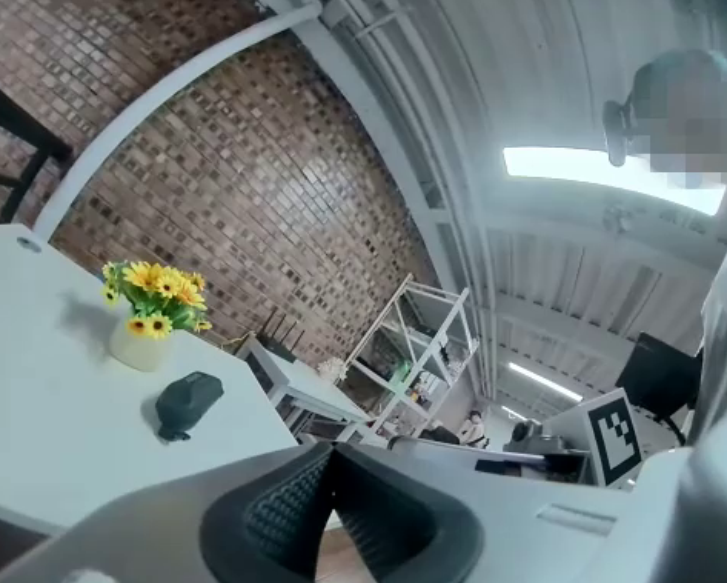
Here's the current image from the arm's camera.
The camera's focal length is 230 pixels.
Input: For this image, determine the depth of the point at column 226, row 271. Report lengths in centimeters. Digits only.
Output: 118.1
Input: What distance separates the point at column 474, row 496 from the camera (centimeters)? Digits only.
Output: 5.5
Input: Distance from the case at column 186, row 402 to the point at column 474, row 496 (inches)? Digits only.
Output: 12.6
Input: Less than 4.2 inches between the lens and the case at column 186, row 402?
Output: No.
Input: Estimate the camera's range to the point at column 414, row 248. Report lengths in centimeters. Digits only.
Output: 230.5
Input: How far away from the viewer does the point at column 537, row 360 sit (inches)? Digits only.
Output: 149.3
